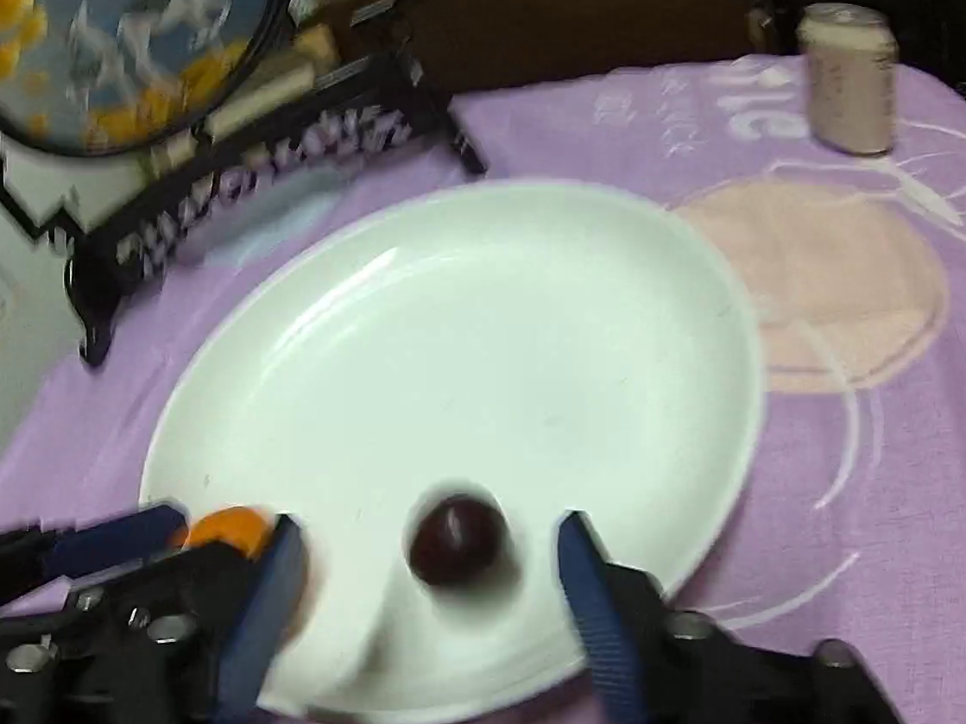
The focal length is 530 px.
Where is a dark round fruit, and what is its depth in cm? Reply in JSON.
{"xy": [462, 536], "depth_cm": 14.0}
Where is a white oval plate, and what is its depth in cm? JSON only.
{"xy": [548, 345], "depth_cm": 21.8}
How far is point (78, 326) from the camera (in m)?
1.14
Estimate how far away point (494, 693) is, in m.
0.11
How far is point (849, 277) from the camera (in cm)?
17.8
